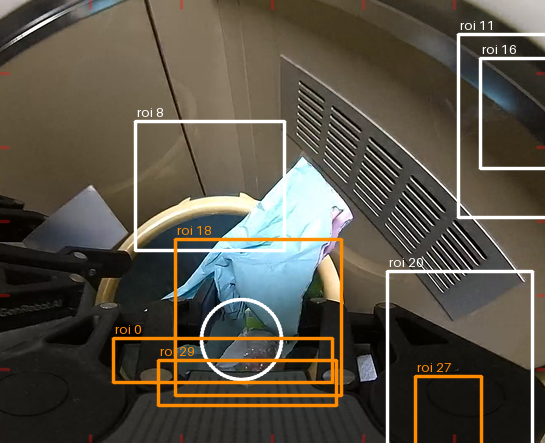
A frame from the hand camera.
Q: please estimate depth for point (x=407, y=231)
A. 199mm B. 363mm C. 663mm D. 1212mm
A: A.
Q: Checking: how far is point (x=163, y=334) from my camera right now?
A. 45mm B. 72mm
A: B.
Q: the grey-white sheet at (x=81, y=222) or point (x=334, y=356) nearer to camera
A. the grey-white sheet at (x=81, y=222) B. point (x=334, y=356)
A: B.
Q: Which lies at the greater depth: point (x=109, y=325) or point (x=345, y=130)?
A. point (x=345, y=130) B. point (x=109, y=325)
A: A.
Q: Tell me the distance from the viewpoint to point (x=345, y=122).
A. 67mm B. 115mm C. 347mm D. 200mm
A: D.
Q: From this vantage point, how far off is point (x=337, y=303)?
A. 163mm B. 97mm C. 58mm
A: B.
